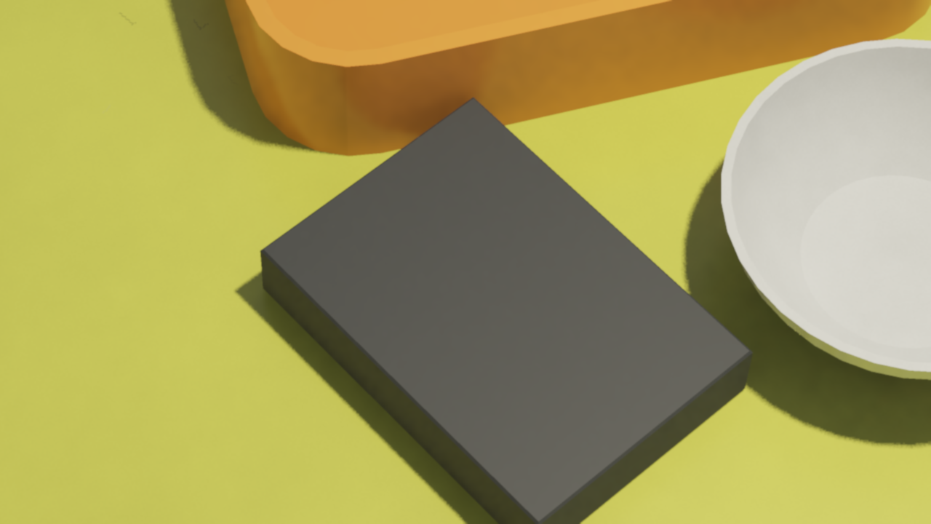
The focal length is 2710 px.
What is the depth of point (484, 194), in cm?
85.0
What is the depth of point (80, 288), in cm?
85.6
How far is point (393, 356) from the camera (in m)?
0.817
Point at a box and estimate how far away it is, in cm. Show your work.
Location: (505, 322)
Edge pixels: (363, 176), (651, 464)
Size in the image = sqrt((651 - 363)^2 + (464 - 176)^2) = 407 px
Actual size ≈ 12.9 cm
Depth = focal length * actual size / size in the image = 2710 * 12.9 / 407 = 85.9 cm
